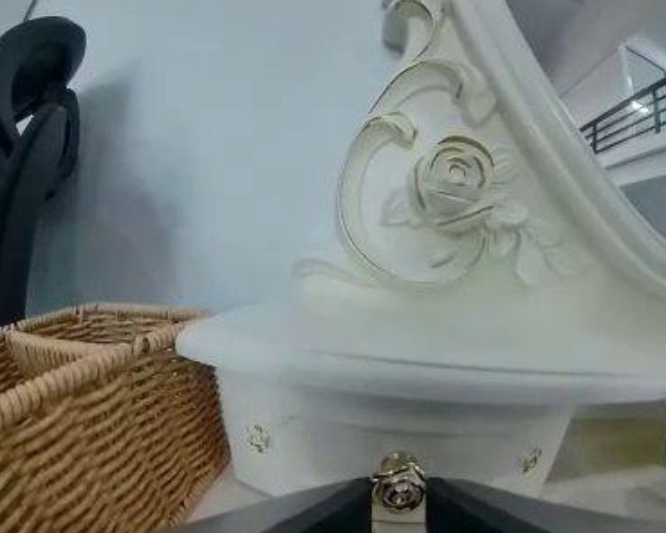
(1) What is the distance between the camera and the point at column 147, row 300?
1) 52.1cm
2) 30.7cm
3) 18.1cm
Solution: 2)
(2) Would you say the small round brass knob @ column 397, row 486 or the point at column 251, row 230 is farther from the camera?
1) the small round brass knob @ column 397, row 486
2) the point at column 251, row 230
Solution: 2)
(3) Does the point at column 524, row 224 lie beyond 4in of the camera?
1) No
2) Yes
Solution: 2)
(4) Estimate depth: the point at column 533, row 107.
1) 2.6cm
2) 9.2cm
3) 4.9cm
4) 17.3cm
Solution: 4)
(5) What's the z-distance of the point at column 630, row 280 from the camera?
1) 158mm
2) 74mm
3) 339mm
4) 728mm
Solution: 1)
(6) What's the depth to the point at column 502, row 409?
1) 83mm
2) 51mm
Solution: 1)
